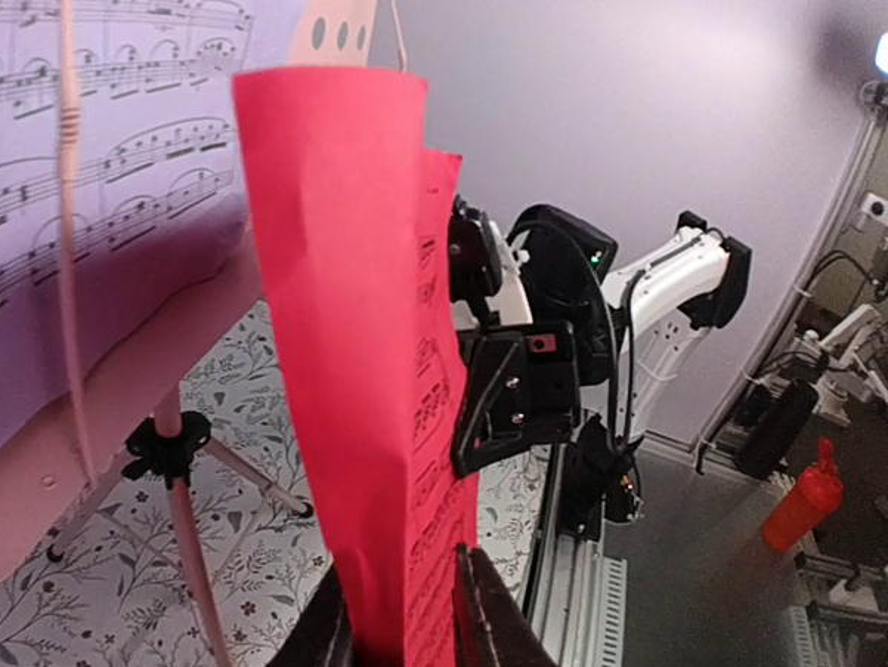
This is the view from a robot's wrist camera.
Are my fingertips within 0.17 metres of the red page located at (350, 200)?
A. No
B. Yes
B
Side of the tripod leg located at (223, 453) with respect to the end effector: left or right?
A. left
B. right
A
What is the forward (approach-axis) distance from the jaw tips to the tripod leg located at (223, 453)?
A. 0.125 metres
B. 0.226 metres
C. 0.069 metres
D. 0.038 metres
B
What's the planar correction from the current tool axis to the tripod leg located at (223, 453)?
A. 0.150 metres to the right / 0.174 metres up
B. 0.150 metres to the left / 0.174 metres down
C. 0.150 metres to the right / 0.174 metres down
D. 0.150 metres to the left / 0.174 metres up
B
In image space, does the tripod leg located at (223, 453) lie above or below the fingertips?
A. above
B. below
A
